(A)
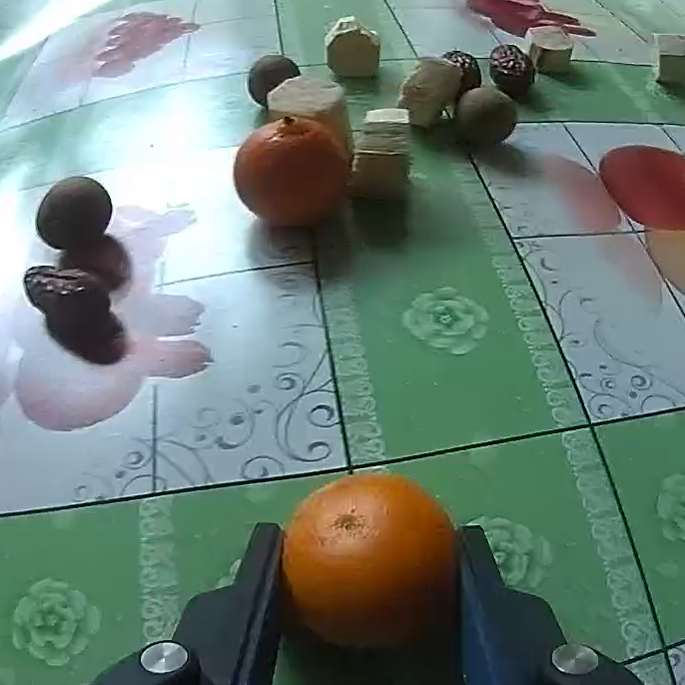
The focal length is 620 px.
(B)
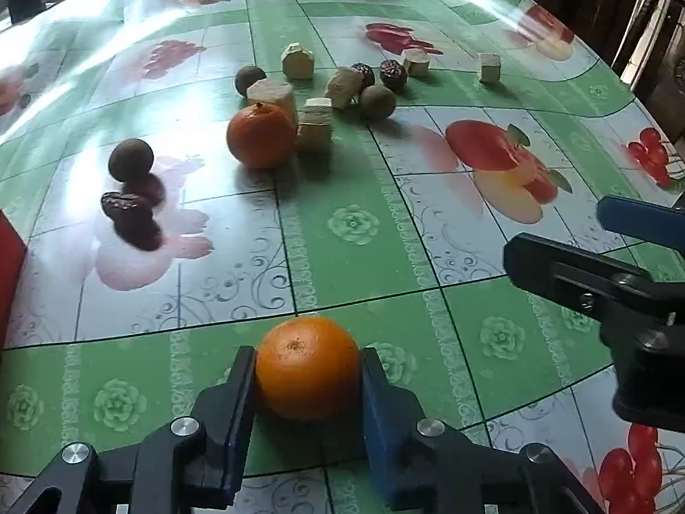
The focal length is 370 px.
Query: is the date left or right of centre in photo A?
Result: Left.
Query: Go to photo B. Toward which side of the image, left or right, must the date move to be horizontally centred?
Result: Right.
